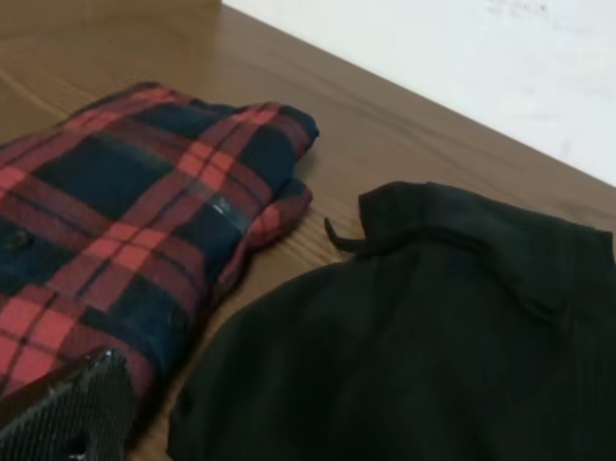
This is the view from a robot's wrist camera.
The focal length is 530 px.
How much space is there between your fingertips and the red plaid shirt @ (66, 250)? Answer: Close to 7.8 inches.
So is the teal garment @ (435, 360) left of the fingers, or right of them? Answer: I'd say right.
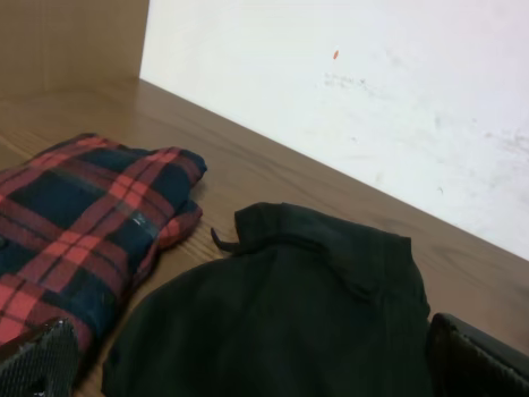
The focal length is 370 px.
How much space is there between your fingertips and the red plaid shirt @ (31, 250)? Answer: Close to 7.8 inches.
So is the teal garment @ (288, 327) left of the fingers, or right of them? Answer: I'd say right.
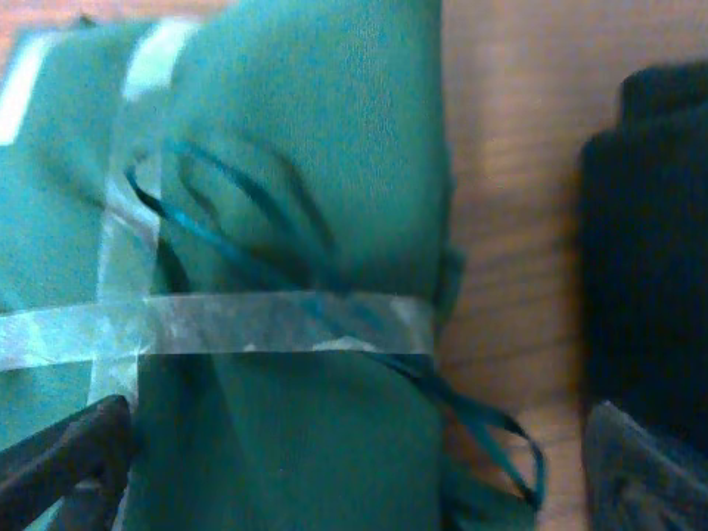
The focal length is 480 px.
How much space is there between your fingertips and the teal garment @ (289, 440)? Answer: Close to 0.5 inches.
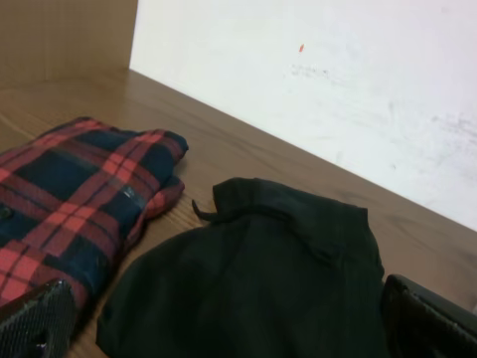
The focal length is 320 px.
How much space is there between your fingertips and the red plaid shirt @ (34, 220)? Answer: Close to 7.8 inches.
